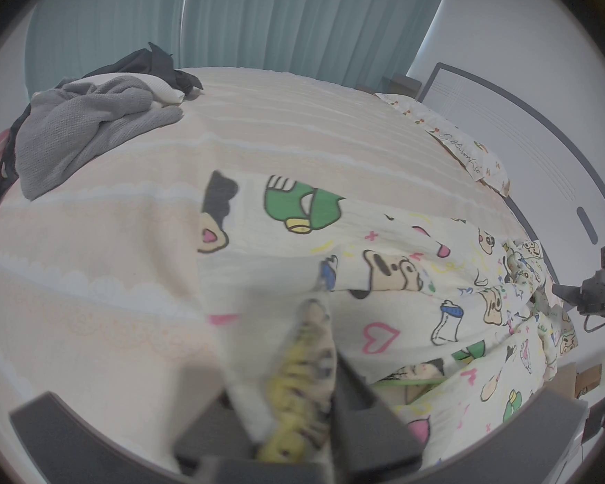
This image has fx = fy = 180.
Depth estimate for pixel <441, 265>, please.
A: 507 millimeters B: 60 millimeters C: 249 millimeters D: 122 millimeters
D

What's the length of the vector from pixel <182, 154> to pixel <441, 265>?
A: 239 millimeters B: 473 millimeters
A

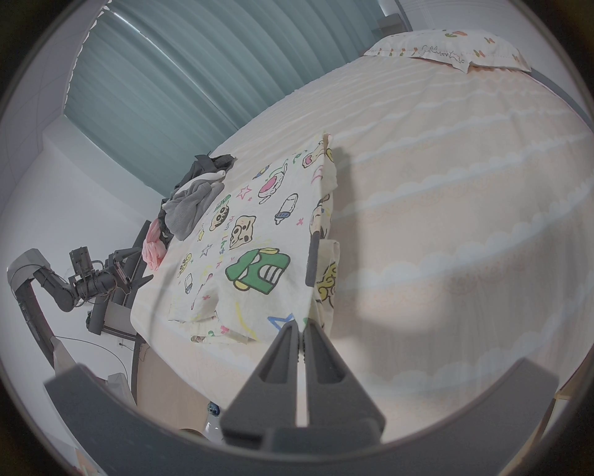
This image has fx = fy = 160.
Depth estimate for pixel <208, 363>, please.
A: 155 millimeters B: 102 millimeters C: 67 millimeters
A

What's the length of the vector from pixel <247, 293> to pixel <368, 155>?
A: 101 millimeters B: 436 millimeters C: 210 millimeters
C

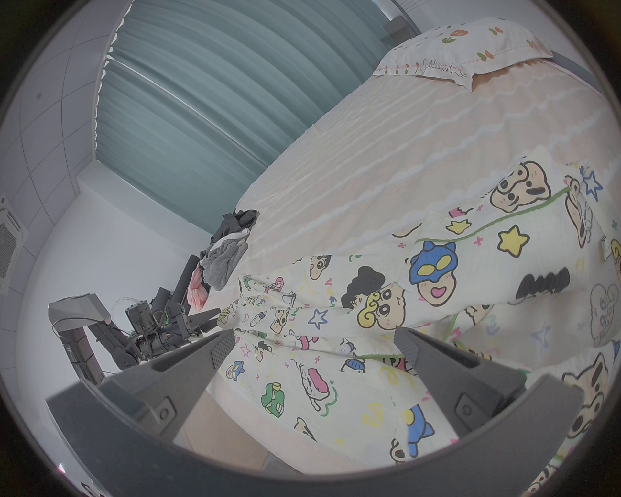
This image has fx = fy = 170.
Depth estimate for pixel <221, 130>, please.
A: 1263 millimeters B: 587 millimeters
A

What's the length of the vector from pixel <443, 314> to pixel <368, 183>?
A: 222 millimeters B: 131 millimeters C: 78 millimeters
A

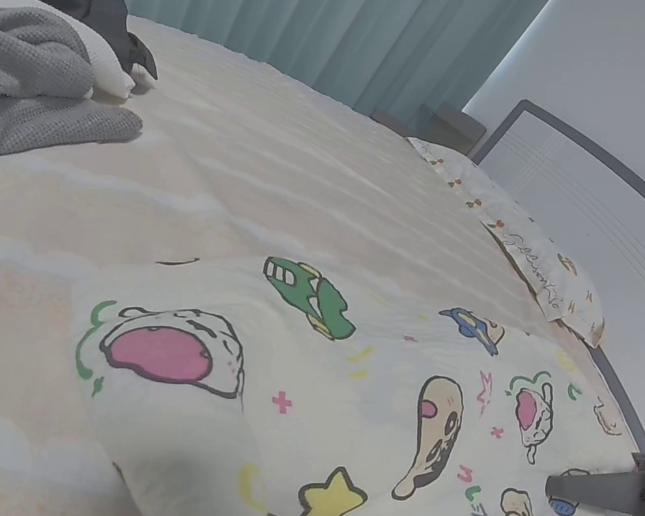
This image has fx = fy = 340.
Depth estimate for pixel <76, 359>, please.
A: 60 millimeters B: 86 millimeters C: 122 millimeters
B

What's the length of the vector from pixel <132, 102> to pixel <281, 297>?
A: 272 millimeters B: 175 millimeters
A

